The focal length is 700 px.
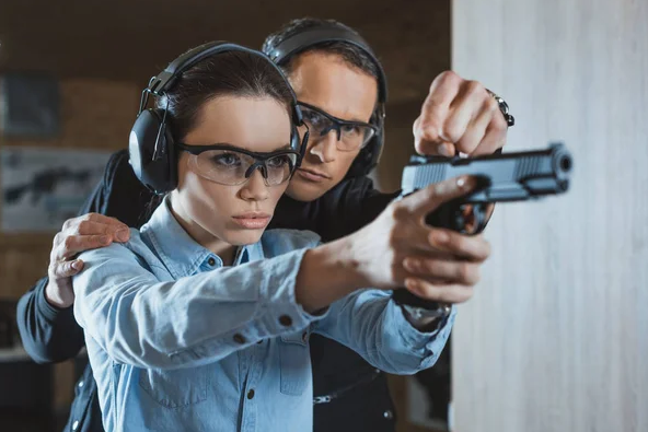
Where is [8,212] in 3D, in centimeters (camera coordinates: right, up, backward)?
(-276, 3, -607)

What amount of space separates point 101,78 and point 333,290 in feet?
19.5

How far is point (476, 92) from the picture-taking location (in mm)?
794

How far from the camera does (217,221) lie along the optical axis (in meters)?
0.77

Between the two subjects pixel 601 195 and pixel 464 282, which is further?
pixel 601 195

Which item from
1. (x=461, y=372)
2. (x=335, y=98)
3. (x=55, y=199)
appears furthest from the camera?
(x=55, y=199)

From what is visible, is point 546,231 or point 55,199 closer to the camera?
point 546,231

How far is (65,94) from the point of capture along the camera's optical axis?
6.13 metres

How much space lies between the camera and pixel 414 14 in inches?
147

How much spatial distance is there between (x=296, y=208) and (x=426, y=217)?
1.82 feet

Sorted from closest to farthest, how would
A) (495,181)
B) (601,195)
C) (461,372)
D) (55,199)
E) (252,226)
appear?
(495,181) → (252,226) → (601,195) → (461,372) → (55,199)

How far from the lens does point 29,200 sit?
6109 millimetres

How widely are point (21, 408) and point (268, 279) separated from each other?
3.83m

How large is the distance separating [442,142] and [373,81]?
41cm

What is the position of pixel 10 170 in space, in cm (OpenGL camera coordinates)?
(-272, 40, -604)

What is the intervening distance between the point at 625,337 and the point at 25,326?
1.22 meters

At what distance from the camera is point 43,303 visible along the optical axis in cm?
105

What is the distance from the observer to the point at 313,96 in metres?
1.05

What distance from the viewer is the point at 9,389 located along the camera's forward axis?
151 inches

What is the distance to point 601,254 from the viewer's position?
156 cm

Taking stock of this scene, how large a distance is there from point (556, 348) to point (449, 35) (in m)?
2.28

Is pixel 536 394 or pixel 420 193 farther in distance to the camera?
pixel 536 394

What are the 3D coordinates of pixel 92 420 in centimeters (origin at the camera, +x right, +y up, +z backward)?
(-35, -31, -105)
